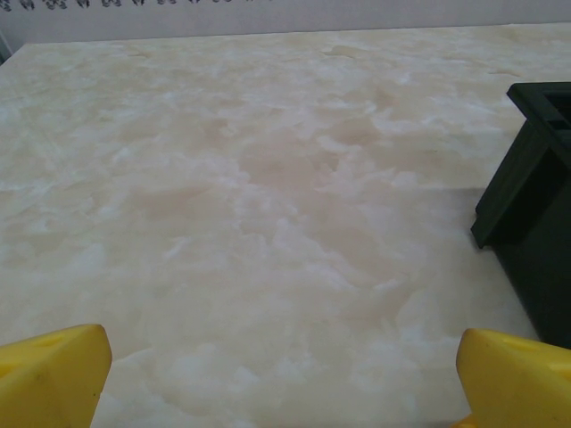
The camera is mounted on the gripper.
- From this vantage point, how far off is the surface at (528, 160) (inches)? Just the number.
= 6.1
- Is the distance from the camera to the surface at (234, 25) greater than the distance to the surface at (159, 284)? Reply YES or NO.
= YES.
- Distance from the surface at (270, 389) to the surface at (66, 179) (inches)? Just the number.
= 7.9
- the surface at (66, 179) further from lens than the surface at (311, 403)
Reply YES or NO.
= YES.
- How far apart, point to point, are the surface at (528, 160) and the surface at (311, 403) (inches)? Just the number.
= 5.6
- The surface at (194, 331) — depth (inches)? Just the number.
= 6.6
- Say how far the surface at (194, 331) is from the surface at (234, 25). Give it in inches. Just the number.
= 14.1
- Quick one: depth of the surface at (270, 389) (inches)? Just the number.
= 5.9
